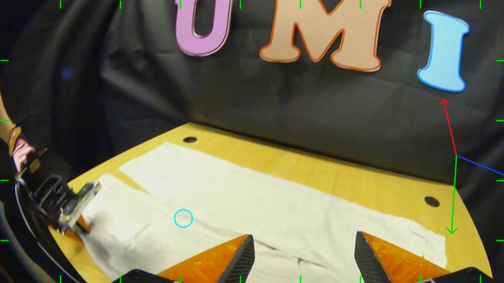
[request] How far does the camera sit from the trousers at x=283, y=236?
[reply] 34.5cm
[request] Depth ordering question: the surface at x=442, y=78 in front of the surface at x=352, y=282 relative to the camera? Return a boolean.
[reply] false
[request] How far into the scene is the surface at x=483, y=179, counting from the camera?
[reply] 38.8cm
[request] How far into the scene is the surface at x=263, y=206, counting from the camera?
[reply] 42.0cm
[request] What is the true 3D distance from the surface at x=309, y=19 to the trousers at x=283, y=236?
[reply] 58.1cm
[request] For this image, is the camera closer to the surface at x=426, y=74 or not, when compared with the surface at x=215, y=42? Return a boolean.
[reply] true
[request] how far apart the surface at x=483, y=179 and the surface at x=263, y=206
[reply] 77.6cm
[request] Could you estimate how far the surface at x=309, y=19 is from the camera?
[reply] 45.9cm
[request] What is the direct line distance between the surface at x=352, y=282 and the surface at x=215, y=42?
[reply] 73.0cm
